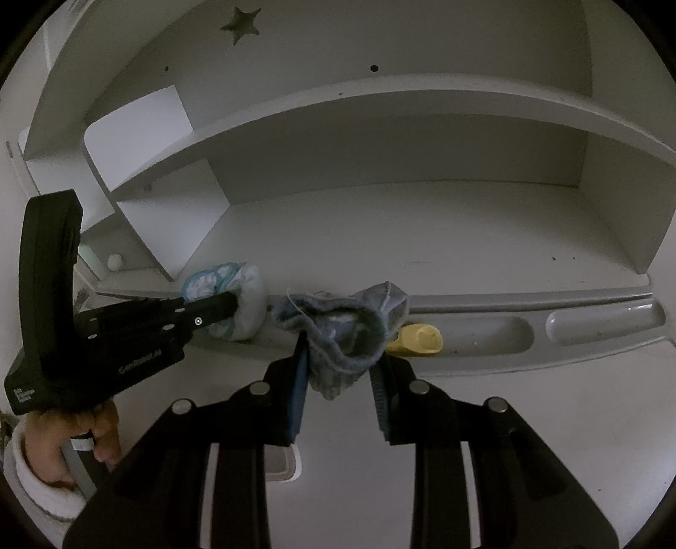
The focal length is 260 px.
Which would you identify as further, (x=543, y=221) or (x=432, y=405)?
(x=543, y=221)

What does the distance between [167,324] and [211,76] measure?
350mm

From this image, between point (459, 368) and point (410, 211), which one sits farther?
point (410, 211)

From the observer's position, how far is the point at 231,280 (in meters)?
0.234

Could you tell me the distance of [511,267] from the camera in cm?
20.6

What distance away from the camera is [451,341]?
0.179 meters

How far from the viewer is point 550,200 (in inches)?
10.07

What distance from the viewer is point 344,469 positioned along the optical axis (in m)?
0.135

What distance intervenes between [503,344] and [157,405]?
313 mm

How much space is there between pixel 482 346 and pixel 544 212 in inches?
8.85

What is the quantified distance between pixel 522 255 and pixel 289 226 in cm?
28.2

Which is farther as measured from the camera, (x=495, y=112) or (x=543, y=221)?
(x=543, y=221)

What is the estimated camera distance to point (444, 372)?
0.164 metres

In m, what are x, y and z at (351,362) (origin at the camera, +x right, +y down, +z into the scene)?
(0.007, 0.032, 0.104)

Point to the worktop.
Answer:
[549, 394]

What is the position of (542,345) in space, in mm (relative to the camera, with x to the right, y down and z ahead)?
(158, 46, 149)

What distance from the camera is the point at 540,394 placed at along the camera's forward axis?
12.7 centimetres

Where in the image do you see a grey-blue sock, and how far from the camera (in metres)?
(342, 330), 0.112 metres

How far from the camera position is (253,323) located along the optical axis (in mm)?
219
